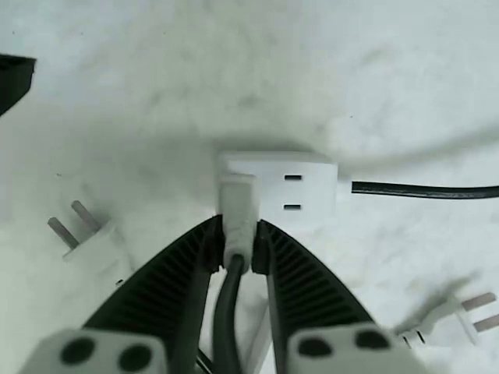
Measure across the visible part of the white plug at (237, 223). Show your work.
Actual size: about 1.3 cm
Edges: (223, 223), (256, 223)
Apparent size = 256 - 223 = 33 px
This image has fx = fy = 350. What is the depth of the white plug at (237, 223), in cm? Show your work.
Distance from the camera = focal length * actual size / apparent size = 350 * 1.3 / 33 = 13.8 cm
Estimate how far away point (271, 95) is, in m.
0.161
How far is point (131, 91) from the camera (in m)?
0.155
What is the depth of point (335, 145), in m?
0.167
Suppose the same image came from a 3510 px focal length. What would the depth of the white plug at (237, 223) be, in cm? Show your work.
Distance from the camera = focal length * actual size / apparent size = 3510 * 1.3 / 33 = 138.3 cm
